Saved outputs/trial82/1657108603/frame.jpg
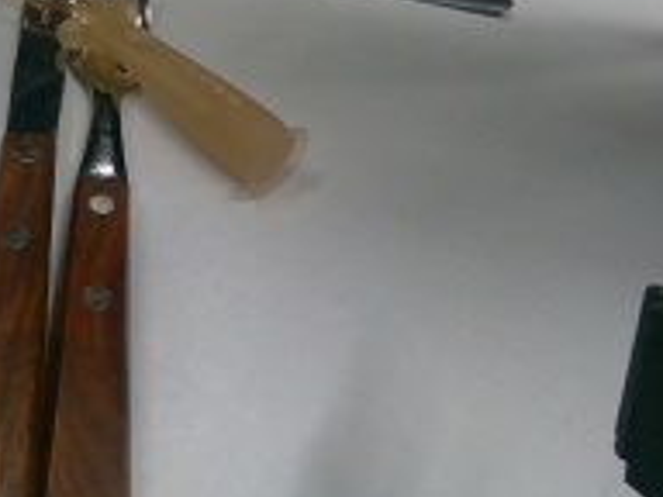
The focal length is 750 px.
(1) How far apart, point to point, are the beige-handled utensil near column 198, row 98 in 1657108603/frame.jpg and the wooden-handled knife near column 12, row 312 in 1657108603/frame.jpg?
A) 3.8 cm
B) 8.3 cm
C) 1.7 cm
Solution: B
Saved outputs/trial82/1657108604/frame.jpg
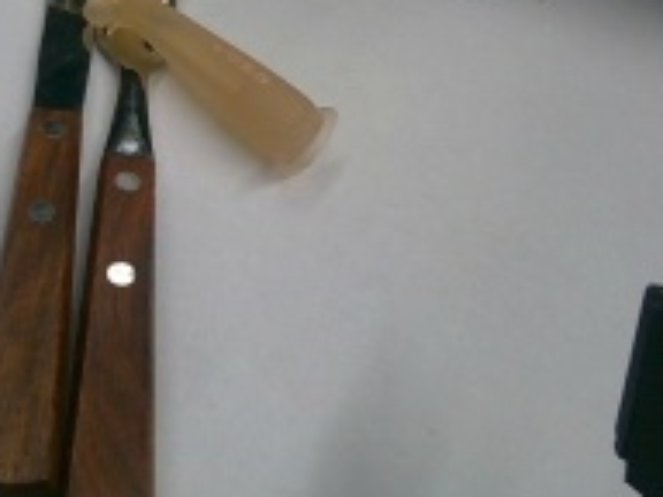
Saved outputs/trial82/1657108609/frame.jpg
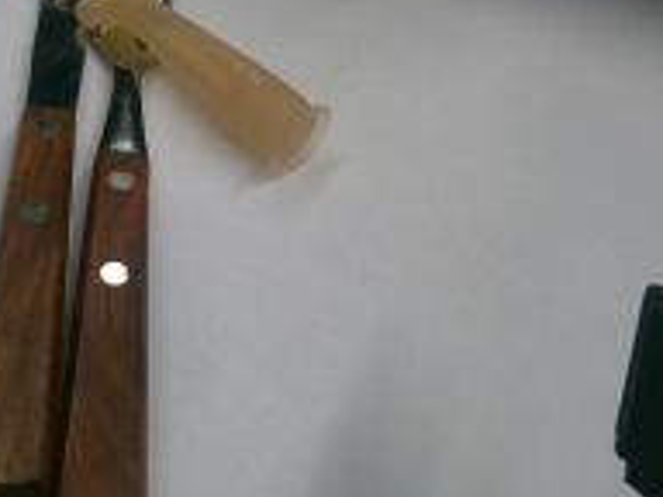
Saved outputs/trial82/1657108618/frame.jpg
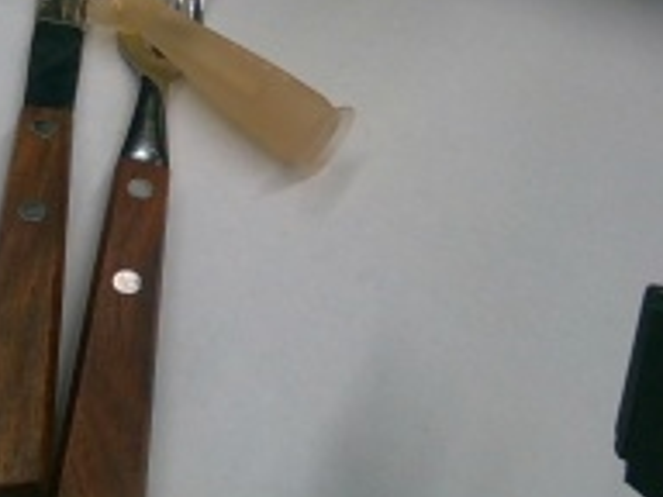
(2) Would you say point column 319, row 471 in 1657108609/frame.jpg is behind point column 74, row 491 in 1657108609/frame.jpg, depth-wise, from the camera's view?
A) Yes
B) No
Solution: A
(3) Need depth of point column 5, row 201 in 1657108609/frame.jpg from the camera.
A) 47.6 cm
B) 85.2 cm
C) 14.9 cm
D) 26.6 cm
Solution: C
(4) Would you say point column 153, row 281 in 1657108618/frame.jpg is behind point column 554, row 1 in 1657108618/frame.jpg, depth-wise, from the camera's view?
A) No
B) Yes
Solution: A
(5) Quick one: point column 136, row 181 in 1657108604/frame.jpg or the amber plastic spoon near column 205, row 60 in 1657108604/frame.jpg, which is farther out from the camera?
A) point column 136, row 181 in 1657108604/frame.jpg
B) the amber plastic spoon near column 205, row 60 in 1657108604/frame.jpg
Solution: B
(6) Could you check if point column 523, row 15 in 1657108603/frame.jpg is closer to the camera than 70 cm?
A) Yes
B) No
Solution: A
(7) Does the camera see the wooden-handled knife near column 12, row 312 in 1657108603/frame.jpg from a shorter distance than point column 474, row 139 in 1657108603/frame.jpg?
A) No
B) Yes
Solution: B
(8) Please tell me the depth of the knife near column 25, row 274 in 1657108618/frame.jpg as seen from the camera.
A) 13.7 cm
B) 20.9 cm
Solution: A
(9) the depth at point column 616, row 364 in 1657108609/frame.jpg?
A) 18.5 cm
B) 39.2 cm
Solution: A
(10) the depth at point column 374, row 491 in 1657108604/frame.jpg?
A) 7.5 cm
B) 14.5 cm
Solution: B
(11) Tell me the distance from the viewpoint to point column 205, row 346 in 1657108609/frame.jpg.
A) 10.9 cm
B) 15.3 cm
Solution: B
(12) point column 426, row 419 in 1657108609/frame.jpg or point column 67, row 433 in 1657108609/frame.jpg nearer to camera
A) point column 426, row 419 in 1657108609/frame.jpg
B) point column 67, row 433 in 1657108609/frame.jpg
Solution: B
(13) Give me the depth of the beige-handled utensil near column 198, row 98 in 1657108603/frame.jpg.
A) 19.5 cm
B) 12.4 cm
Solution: A
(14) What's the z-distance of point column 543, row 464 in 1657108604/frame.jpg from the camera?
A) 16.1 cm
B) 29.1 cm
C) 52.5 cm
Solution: A
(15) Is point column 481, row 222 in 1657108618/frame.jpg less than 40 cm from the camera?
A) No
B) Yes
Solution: B
